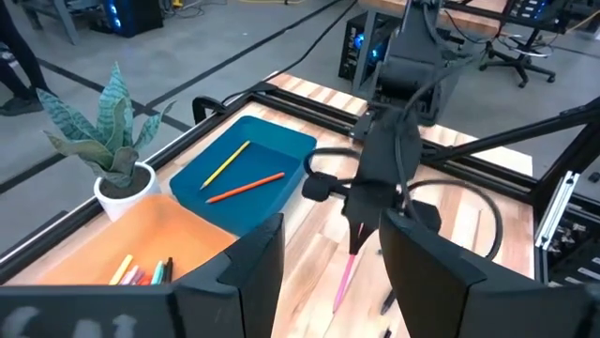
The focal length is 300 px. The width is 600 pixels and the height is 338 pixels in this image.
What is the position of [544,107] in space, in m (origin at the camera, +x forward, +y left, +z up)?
(2.561, -2.057, 0.550)

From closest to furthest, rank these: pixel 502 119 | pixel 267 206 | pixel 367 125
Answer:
1. pixel 267 206
2. pixel 367 125
3. pixel 502 119

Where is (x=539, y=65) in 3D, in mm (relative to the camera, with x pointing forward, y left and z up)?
(3224, -2539, 1146)

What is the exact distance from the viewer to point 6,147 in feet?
5.852

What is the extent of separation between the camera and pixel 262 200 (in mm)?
599

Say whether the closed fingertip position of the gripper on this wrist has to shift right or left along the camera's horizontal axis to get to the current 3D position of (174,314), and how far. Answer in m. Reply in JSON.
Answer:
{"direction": "left", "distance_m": 0.025}

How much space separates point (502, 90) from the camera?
273.7cm

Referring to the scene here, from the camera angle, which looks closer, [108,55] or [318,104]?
[318,104]

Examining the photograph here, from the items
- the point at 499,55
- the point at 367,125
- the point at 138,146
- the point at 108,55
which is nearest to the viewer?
the point at 138,146

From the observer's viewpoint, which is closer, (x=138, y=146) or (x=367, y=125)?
(x=138, y=146)

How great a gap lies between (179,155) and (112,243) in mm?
254

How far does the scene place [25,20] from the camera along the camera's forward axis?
121.82 inches

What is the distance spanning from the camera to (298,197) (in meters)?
0.611

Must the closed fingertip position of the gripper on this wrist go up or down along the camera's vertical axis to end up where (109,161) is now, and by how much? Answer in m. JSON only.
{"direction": "up", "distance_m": 0.034}

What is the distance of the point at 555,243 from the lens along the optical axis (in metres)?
0.668

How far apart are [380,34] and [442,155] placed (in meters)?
1.883

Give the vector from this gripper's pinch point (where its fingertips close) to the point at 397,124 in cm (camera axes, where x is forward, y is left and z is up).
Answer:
(18.7, -8.2, 6.6)

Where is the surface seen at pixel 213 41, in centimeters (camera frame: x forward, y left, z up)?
(305.8, 90.8, 131.7)

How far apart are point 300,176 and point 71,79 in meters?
2.614

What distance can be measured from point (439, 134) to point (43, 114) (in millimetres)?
2474

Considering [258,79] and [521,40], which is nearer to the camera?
[258,79]

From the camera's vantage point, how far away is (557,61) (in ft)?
10.876

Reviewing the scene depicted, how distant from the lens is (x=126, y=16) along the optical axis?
287.0cm

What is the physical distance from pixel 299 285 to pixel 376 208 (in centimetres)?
21.6

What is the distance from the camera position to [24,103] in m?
2.045

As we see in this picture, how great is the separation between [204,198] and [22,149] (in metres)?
1.900

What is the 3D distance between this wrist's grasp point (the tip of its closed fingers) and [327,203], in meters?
0.500
